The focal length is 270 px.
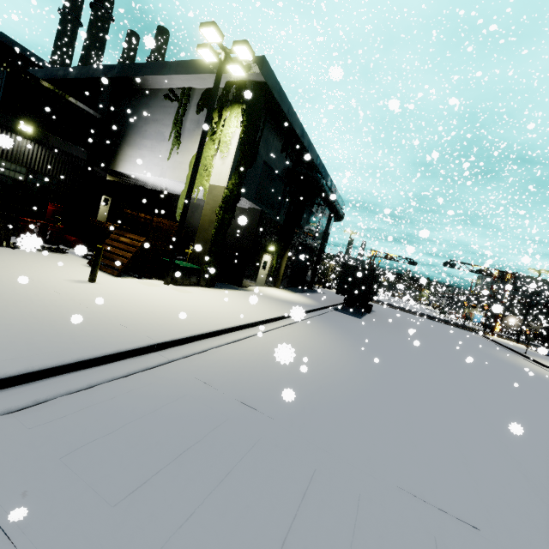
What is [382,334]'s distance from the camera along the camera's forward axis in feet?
51.8

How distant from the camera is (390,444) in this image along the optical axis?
182 inches

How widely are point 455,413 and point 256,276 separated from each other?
14.1 meters

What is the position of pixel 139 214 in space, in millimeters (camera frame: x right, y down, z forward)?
(-5975, -2637, 12141)

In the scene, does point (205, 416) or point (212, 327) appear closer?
point (205, 416)

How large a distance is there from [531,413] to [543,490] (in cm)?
546

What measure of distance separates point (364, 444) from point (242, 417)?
6.61ft

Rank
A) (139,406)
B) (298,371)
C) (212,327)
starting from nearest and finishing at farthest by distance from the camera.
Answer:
(139,406)
(298,371)
(212,327)

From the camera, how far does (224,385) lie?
5.08m

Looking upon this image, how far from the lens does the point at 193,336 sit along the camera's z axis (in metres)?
6.50

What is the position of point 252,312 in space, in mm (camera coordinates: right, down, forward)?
(-857, 1495, 10750)

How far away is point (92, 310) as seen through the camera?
628cm

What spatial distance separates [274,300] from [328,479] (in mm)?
12005

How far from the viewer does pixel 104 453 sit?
9.65ft

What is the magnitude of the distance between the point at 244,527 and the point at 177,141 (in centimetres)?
1632

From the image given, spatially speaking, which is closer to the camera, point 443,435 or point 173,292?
point 443,435

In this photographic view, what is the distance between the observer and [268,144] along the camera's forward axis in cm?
1622

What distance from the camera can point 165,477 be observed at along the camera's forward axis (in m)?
2.86

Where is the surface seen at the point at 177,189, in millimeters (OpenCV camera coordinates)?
(-6296, -5519, 17750)

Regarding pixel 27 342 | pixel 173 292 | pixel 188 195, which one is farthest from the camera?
pixel 188 195

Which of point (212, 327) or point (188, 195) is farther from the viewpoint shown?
point (188, 195)

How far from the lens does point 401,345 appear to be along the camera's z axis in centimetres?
1404

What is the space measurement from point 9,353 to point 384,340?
45.6 feet
